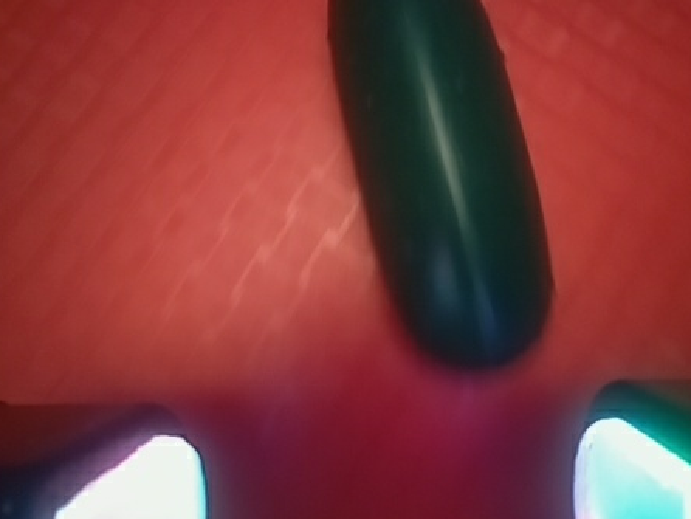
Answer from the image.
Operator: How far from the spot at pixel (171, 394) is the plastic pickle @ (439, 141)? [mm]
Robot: 65
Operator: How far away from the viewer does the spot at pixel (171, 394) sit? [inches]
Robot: 3.7
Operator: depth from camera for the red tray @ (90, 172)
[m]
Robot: 0.099
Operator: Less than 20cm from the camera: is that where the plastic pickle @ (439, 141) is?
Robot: yep
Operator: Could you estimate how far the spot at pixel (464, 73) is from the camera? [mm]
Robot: 79
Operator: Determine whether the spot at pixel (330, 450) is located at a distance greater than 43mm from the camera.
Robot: yep
